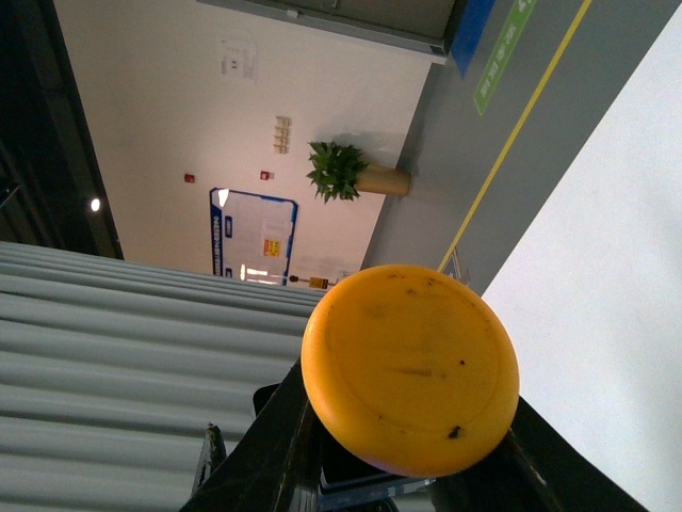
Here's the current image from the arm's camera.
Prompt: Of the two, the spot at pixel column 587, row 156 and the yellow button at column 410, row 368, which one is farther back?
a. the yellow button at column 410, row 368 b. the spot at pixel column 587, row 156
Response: b

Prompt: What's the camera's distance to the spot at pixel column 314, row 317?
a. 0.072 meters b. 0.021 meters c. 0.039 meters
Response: a

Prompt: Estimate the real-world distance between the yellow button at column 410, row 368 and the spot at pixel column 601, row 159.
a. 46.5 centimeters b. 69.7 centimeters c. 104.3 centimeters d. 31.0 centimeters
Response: a

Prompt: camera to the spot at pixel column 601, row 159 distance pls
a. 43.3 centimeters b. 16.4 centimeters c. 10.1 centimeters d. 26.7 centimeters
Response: a

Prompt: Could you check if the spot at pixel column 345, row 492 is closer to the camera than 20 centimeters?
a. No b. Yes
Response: b

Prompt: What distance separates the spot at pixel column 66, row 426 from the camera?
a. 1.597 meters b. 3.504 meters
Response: a

